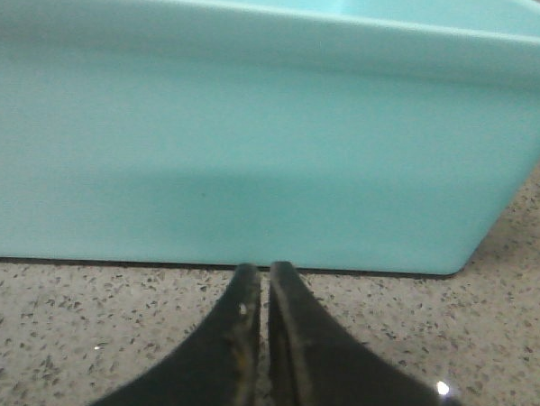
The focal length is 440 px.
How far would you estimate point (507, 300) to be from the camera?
19.0 centimetres

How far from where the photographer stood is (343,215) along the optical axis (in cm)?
15.8

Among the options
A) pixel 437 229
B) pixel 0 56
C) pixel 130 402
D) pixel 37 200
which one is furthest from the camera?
pixel 437 229

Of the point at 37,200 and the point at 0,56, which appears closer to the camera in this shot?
the point at 0,56

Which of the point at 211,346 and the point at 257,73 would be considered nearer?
the point at 211,346

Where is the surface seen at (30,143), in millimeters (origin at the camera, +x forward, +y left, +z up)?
(130, 70, 18)

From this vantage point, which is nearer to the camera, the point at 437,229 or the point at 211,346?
the point at 211,346

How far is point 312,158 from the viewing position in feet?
0.463

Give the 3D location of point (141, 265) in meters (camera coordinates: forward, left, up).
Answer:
(0.173, 0.050, -0.024)

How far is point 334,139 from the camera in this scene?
5.39 inches

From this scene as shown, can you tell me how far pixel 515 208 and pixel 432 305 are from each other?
0.102m

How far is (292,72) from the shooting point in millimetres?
122

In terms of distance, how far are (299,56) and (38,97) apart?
0.237ft

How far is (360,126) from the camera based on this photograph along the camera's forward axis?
13.5 cm

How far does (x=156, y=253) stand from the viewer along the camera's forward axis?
0.543 ft

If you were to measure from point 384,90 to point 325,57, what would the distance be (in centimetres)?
2.1

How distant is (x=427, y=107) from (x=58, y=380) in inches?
5.40

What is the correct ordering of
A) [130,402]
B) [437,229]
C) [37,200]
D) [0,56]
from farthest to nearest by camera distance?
[437,229] → [37,200] → [0,56] → [130,402]

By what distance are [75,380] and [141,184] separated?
0.062 metres

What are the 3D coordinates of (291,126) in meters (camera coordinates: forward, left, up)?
(0.133, -0.007, 0.023)

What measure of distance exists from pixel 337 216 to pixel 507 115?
0.061 metres

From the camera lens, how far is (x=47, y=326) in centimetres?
14.9

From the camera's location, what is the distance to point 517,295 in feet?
0.635
